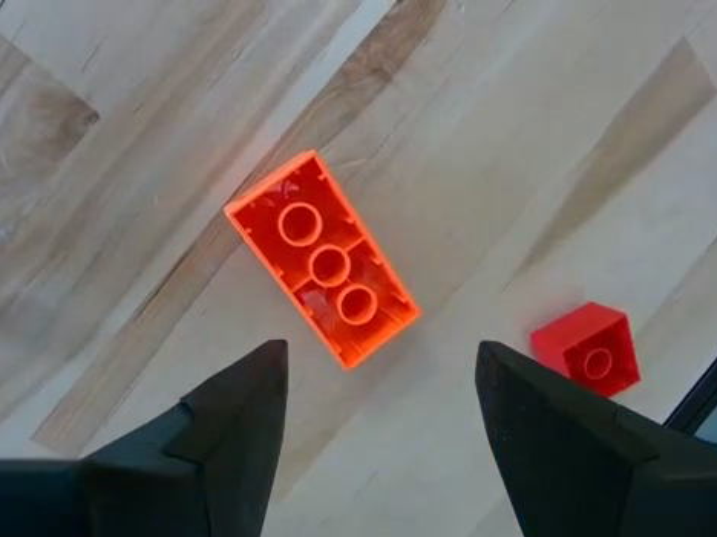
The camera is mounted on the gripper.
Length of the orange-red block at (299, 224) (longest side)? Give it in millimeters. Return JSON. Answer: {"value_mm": 64}
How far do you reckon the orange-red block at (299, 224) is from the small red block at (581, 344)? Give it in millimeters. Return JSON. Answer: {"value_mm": 121}
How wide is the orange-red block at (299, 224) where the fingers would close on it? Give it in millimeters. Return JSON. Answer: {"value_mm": 32}
